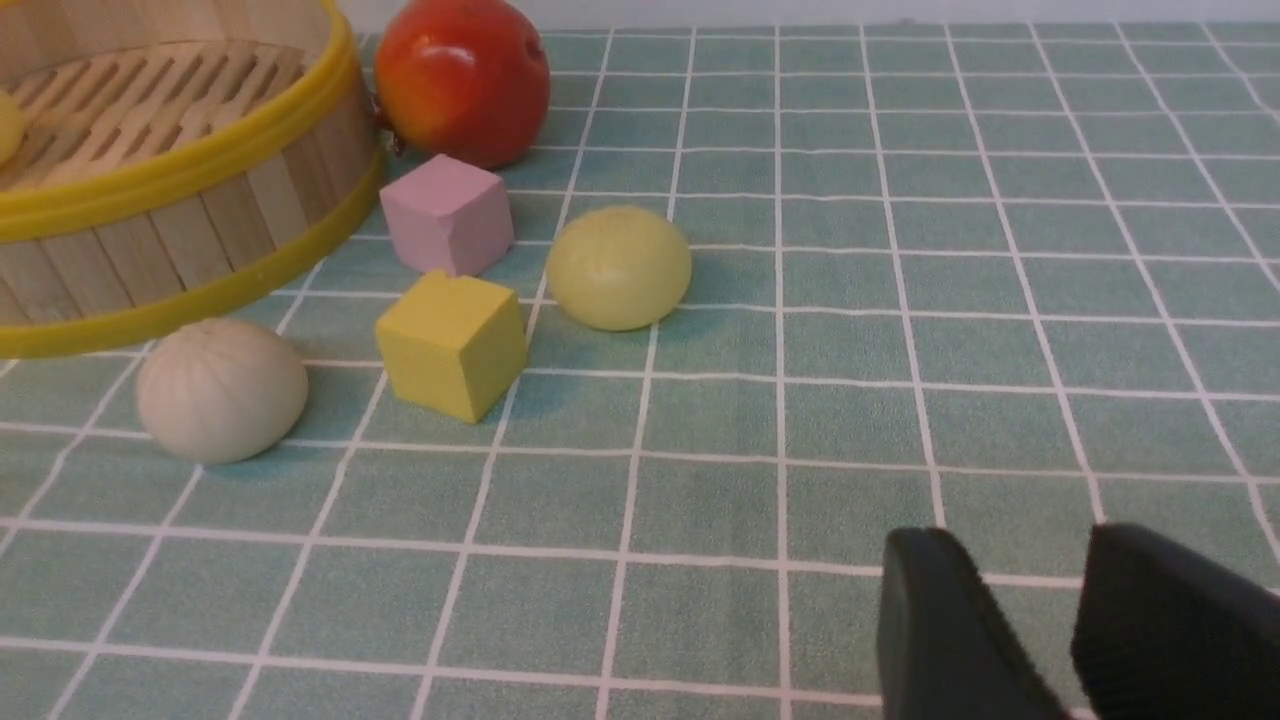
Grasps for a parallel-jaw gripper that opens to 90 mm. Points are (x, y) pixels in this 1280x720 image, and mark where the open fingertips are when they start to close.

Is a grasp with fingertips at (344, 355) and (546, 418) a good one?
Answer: Yes

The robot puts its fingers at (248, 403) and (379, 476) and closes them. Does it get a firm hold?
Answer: No

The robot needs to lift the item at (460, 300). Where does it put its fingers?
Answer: [[351, 401], [562, 327]]

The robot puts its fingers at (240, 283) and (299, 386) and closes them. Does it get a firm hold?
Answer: No

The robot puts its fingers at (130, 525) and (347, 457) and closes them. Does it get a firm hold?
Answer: No

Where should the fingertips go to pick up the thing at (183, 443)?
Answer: [[131, 445], [332, 387]]

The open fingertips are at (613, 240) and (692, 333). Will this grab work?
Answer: Yes

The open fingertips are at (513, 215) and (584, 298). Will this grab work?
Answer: No

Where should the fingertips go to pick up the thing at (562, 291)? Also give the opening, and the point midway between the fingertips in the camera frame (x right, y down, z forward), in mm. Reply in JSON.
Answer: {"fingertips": [[533, 282], [709, 304]], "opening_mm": 70, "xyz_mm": [-15, -32, 347]}

